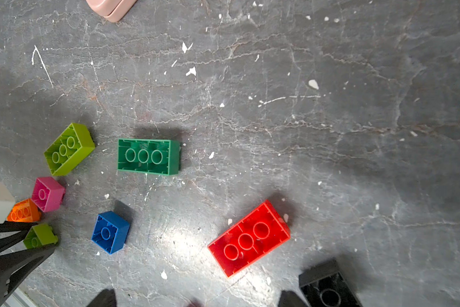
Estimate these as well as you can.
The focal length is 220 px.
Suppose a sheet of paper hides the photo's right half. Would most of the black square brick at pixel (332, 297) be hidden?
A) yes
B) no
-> A) yes
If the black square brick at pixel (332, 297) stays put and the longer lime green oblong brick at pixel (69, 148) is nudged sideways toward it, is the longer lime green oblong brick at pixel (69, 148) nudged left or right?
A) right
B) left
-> A) right
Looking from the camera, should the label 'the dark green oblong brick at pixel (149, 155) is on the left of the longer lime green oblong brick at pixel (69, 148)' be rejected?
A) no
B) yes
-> B) yes
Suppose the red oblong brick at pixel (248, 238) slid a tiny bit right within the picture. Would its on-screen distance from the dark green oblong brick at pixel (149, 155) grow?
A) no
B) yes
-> B) yes
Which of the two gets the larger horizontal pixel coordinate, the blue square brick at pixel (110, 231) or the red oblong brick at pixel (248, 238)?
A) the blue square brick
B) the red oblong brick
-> B) the red oblong brick
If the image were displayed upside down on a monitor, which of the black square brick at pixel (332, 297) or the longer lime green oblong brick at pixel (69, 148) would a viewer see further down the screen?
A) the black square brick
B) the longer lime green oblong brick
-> B) the longer lime green oblong brick
